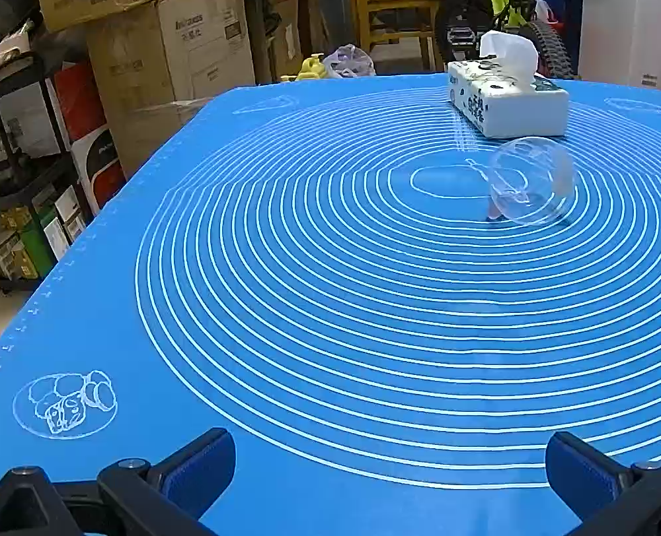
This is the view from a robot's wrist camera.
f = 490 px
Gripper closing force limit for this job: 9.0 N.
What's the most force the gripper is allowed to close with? The gripper's closing force is limited to 9.0 N.
Estimate the distance that separates the mat @ (82,296) and the point at (282,350). Use mm. Format: JSON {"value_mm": 180}
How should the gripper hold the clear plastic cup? Gently, without squeezing hard
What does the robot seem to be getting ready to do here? Probably pick up something from the table
Ranking the point at (102,393) and the point at (571,517) by distance from the camera, which comes out farther? Format: JSON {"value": "point at (102,393)"}
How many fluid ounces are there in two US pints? Two US pints make 32 US fluid ounces.
How far is the tissue box @ (509,101) to the point at (102,393)? Use mm. Format: JSON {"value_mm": 422}
Which is the more faraway one, the tissue box @ (509,101) or the mat @ (82,296)? Format: JSON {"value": "tissue box"}
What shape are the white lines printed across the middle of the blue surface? Concentric rings
